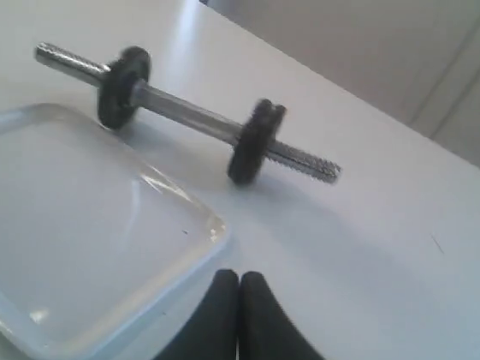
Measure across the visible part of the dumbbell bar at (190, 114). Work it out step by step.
True span ≈ 33.0 cm
Edge pixels: (36, 47), (336, 178)
Span in pixels = √((336 - 36)² + (178 - 47)²) = 327 px
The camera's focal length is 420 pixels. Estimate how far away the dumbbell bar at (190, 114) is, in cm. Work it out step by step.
Depth = focal length × true span / span in pixels = 420 × 33.0 / 327 = 42.4 cm
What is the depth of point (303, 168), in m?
0.408
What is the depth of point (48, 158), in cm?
38.4
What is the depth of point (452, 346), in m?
0.328
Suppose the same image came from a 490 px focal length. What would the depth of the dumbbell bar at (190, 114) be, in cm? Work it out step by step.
Depth = focal length × true span / span in pixels = 490 × 33.0 / 327 = 49.4 cm
